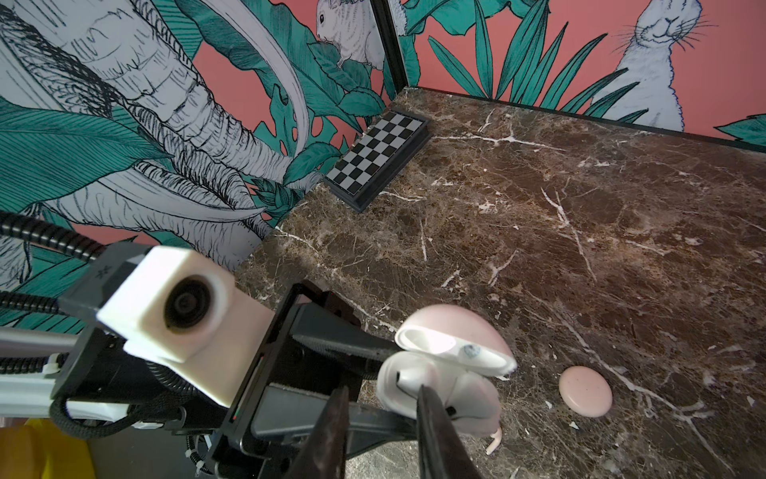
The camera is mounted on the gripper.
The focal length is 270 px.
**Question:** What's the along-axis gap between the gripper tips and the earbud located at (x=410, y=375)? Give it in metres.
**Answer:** 0.010m

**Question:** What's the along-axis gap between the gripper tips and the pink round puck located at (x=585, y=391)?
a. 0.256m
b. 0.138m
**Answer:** b

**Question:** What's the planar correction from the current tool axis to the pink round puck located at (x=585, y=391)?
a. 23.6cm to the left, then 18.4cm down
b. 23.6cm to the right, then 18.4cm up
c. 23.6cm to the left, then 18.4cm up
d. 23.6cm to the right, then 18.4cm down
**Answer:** d

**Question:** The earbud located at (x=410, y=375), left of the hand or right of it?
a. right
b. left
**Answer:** a

